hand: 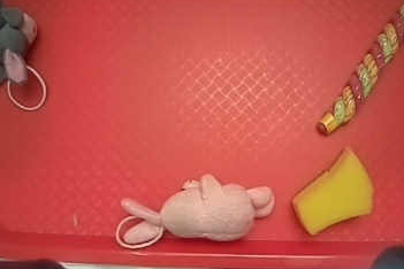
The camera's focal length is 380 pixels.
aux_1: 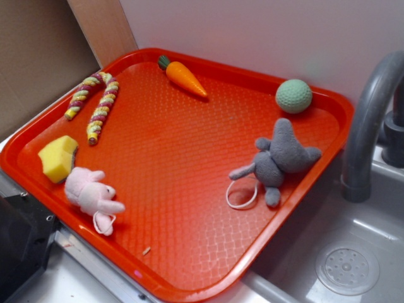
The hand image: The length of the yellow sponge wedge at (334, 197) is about 6 cm.
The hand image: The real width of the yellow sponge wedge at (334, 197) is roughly 4 cm.
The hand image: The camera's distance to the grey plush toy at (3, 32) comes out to 30 cm.
